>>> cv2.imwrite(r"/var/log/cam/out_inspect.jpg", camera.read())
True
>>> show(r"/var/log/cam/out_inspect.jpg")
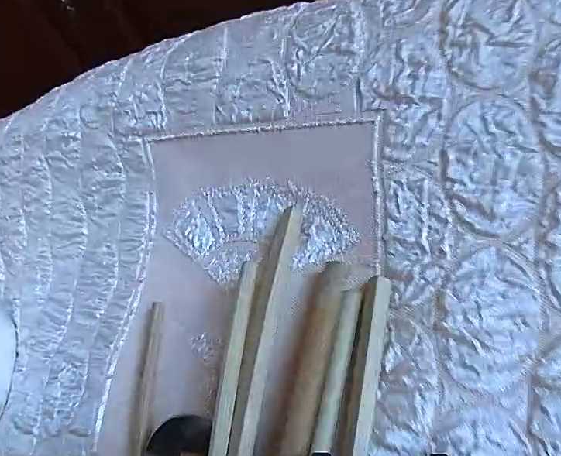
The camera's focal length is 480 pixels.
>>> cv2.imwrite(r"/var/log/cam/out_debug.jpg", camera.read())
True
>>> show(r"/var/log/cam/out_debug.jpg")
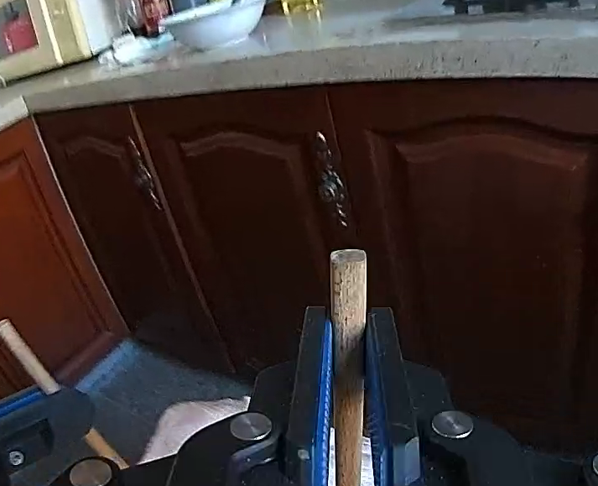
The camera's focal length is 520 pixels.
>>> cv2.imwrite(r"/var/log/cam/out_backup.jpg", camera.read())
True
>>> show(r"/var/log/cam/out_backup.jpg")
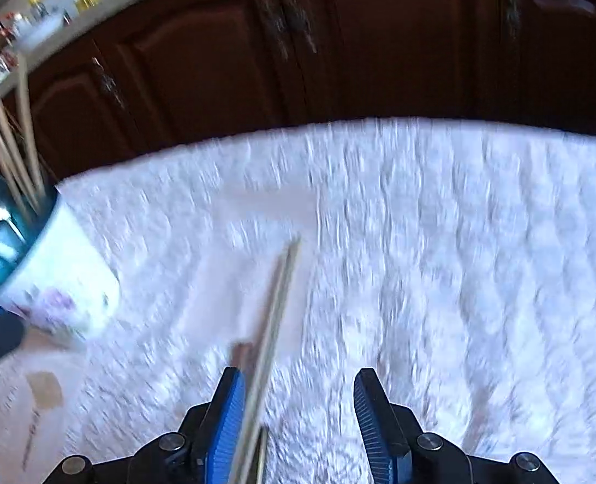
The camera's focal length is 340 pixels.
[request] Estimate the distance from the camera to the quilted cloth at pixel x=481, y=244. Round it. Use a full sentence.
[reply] The quilted cloth at pixel x=481, y=244 lies at roughly 21 cm from the camera.
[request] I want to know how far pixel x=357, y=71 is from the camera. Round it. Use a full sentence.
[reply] In this image, the depth of pixel x=357, y=71 is roughly 58 cm.
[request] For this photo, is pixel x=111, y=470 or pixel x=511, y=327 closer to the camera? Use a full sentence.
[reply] Depth-wise, of pixel x=111, y=470 and pixel x=511, y=327, the nearer is pixel x=111, y=470.
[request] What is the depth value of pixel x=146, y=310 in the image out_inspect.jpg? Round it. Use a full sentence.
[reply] From where the picture was taken, pixel x=146, y=310 in the image out_inspect.jpg is about 18 cm away.
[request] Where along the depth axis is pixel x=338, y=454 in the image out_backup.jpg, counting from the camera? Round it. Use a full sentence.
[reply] The camera's distance to pixel x=338, y=454 in the image out_backup.jpg comes out to 15 cm.
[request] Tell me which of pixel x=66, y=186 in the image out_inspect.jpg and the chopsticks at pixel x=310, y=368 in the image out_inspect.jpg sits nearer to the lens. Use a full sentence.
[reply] Between pixel x=66, y=186 in the image out_inspect.jpg and the chopsticks at pixel x=310, y=368 in the image out_inspect.jpg, the one that comes first in depth is the chopsticks at pixel x=310, y=368 in the image out_inspect.jpg.
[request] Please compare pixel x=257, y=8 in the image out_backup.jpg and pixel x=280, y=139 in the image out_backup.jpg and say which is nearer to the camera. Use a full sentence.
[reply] Looking at pixel x=257, y=8 in the image out_backup.jpg and pixel x=280, y=139 in the image out_backup.jpg, the camera sits closer to pixel x=280, y=139 in the image out_backup.jpg.
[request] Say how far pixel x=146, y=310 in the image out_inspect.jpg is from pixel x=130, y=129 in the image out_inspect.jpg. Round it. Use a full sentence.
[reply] The direct distance between pixel x=146, y=310 in the image out_inspect.jpg and pixel x=130, y=129 in the image out_inspect.jpg works out to 8 cm.
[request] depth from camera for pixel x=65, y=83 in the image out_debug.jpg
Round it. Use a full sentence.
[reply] Pixel x=65, y=83 in the image out_debug.jpg is at a depth of 94 cm.
